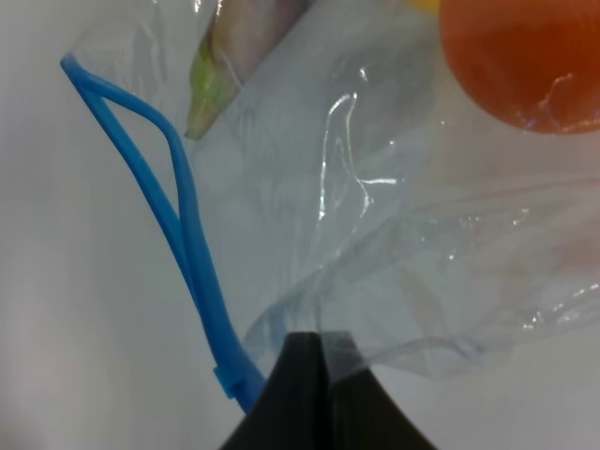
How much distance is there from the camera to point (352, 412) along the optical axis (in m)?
0.085

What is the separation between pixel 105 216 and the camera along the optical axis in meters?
0.364

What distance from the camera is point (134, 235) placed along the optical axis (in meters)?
0.350

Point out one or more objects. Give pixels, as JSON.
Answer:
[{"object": "blue zipper strip", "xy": [178, 216]}]

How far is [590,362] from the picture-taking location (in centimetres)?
20.0

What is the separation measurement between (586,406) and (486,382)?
3.7 cm

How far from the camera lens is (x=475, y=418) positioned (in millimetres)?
226

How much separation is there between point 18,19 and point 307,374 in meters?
0.417

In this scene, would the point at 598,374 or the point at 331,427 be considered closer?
the point at 331,427

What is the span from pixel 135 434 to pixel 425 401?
20.5 cm

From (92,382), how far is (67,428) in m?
0.048

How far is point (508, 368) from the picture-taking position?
8.62 inches

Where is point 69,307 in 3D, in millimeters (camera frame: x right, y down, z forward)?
(-158, 55, 395)

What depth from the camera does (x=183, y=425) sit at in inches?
13.19

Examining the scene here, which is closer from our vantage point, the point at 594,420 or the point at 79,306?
the point at 594,420

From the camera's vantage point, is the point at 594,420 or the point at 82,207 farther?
the point at 82,207

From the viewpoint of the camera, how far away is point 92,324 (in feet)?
1.255

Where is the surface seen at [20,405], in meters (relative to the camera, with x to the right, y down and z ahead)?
(-0.212, 0.135, 0.435)
